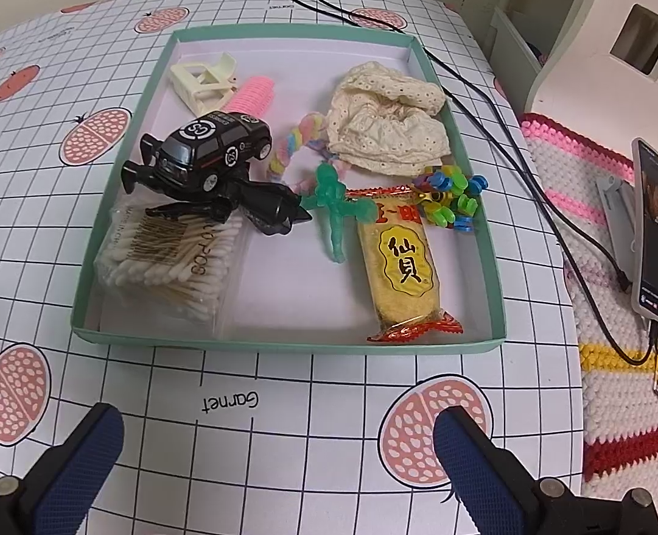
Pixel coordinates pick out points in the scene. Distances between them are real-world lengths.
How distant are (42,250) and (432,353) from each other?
0.864 feet

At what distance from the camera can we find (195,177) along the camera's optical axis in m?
0.175

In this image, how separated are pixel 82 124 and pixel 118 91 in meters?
0.050

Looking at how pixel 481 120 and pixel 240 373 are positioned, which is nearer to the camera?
pixel 240 373

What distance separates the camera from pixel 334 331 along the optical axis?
20.5 cm

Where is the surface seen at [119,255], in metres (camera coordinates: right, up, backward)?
(-0.107, 0.008, -0.172)

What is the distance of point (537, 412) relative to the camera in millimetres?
198

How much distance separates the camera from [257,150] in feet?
0.678

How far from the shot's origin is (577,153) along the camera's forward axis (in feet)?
1.047

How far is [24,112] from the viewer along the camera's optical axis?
0.273 metres

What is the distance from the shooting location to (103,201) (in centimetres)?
19.3

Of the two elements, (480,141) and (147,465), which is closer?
(147,465)

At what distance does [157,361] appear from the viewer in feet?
0.614

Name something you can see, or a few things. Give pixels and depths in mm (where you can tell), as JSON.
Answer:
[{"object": "yellow rice-cracker packet", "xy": [402, 269], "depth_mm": 195}, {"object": "white cut-out shelf", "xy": [634, 19]}, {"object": "pink roller", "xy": [253, 95], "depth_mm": 251}, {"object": "black toy car", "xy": [207, 150], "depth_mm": 173}, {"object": "black cable", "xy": [495, 108]}, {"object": "black hair clip", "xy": [268, 208], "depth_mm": 197}]

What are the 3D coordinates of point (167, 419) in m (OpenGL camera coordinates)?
(-0.085, -0.081, -0.174)

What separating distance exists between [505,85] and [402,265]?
1.512 feet

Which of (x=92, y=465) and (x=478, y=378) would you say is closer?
(x=92, y=465)

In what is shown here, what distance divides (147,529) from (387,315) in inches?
6.79
